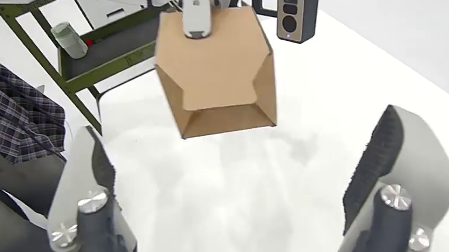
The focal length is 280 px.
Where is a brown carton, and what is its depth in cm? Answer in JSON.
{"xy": [216, 81], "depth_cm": 18.1}
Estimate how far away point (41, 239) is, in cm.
65.7
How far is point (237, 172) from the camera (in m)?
0.460
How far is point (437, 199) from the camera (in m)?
0.073
